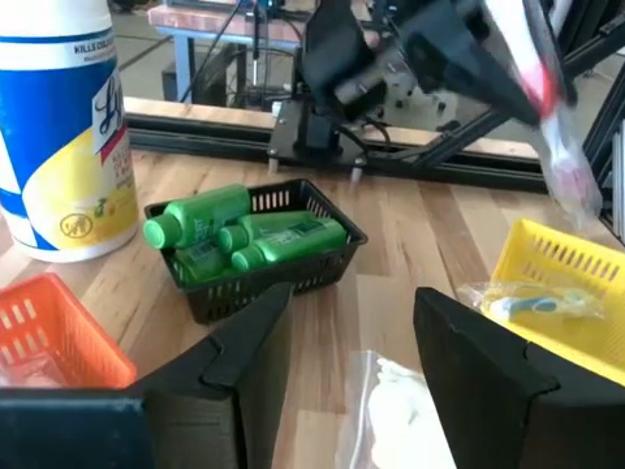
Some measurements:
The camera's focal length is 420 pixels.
> Along the horizontal axis, is the end effector right of the black basket at (219, 297)?
(A) No (B) Yes
B
> Seen in the photo, is the black basket at (219, 297) positioned left or right of the yellow bin at (616, 345)?
(A) right (B) left
B
